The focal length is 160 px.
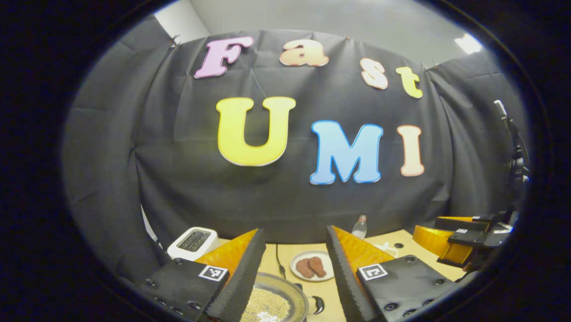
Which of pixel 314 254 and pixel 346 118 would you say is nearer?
pixel 314 254

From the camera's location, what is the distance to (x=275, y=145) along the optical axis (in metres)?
0.67

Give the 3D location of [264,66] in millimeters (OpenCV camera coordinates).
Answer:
(-119, -562, 687)

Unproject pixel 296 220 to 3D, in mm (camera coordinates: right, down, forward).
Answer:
(51, 320, 701)

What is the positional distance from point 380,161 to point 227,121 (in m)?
0.78

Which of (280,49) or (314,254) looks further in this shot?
(280,49)

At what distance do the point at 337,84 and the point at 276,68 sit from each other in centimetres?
33.5

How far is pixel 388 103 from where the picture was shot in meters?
0.71

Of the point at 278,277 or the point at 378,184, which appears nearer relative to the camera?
the point at 278,277

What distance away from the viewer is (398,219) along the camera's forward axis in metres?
0.71

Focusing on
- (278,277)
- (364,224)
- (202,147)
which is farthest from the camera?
(202,147)

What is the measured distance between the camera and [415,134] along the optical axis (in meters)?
0.69

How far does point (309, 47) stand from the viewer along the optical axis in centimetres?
74.0

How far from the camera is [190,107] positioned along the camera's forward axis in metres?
0.64

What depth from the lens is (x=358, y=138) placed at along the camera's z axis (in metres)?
0.68

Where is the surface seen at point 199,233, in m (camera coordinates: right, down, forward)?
(-0.359, 0.337, 0.513)

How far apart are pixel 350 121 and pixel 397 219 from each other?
72.0cm

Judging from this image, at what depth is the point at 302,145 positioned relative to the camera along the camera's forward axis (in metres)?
0.68

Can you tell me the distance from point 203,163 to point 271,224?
453 millimetres

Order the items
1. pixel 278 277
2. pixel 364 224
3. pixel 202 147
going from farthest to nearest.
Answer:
pixel 202 147 > pixel 364 224 > pixel 278 277

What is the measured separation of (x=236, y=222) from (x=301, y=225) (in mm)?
318

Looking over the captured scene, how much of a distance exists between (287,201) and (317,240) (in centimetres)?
30.9

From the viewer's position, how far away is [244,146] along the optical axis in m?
0.66
